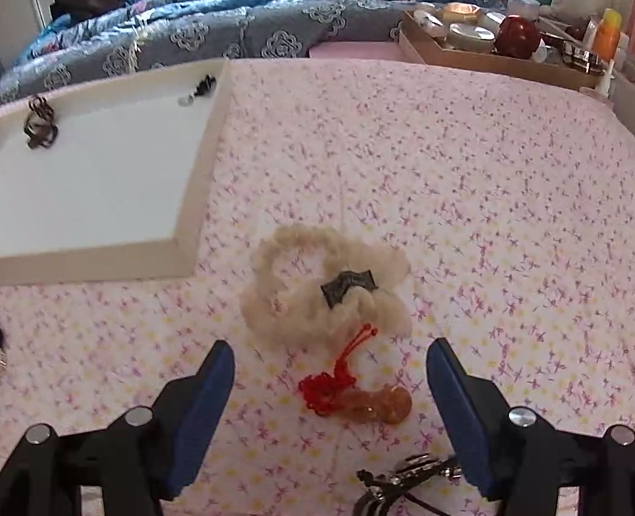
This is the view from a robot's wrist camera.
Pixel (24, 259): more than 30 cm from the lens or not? no
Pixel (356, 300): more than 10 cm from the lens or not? yes
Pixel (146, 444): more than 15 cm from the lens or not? no
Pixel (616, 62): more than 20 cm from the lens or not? yes
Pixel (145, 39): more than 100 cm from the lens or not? no
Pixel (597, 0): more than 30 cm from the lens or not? yes
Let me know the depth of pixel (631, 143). 28.9 cm
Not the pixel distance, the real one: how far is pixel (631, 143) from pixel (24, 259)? 56.7 cm
